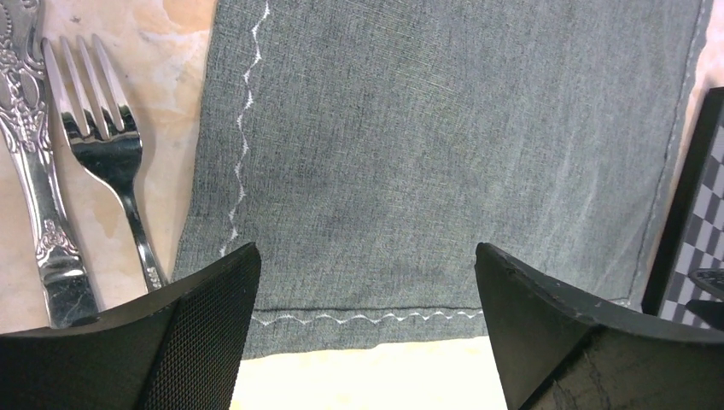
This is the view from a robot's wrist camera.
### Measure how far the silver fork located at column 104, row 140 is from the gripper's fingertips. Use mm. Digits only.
118

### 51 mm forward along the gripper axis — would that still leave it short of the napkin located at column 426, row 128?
yes

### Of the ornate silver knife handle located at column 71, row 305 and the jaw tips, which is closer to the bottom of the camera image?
the ornate silver knife handle located at column 71, row 305

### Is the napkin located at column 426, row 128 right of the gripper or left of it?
right

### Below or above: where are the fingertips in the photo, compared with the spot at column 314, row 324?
above

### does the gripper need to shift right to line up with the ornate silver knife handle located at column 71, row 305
no

